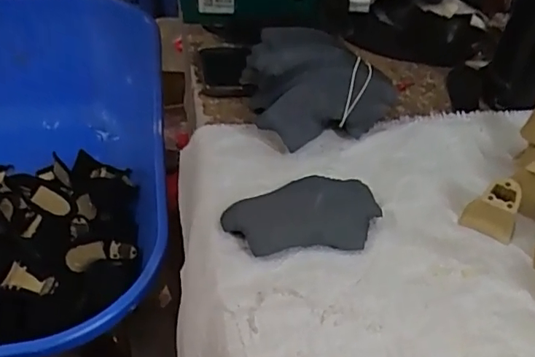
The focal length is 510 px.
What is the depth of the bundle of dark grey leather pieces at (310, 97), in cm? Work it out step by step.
Opposite edges: (243, 84), (392, 84)
Real size ≈ 14.0 cm
Size in pixels = 392 - 243 = 149 px
Depth = focal length × real size / size in pixels = 510 × 14.0 / 149 = 47.9 cm
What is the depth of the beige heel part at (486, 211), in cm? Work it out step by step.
Opposite edges: (510, 178), (485, 235)
Real size ≈ 5.1 cm
Size in pixels = √((510 - 485)² + (235 - 178)²) = 62 px
Depth = focal length × real size / size in pixels = 510 × 5.1 / 62 = 42.0 cm
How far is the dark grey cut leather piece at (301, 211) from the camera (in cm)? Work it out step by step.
Opposite edges: (220, 220), (381, 210)
Real size ≈ 12.9 cm
Size in pixels = √((381 - 220)² + (220 - 210)²) = 161 px
Depth = focal length × real size / size in pixels = 510 × 12.9 / 161 = 40.9 cm
